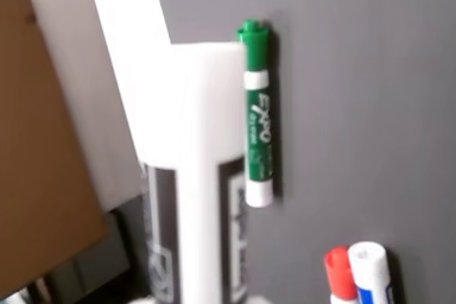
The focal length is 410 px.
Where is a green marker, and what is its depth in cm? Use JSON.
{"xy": [254, 36], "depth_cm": 23.1}
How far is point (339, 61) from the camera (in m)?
0.21
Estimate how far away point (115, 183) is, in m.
0.70
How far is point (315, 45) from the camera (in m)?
0.22
